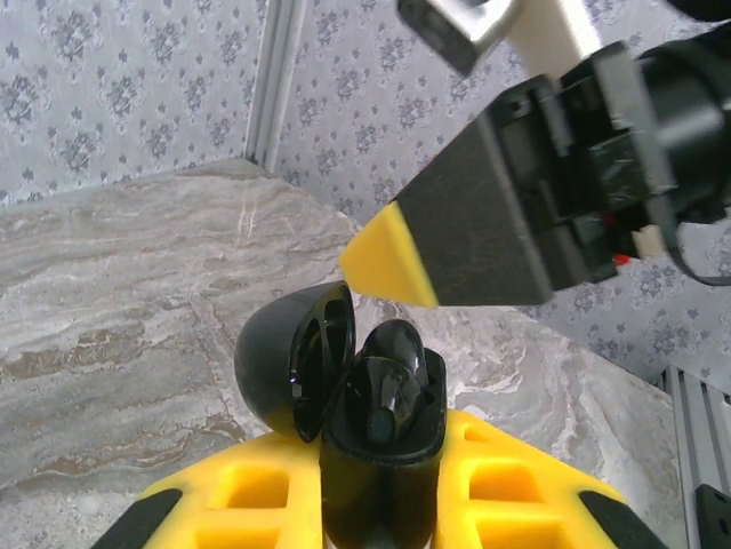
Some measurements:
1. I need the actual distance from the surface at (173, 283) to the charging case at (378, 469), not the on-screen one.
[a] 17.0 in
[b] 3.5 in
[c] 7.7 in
a
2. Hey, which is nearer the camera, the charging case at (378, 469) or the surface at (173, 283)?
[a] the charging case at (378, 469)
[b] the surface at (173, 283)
a
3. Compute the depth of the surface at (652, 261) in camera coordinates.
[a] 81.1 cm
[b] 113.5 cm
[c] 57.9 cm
c
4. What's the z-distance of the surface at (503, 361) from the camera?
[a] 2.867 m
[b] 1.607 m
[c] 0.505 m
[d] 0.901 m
c
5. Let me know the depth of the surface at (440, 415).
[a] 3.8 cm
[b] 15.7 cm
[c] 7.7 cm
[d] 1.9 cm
c
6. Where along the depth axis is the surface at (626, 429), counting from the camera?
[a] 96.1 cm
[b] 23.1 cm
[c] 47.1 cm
c
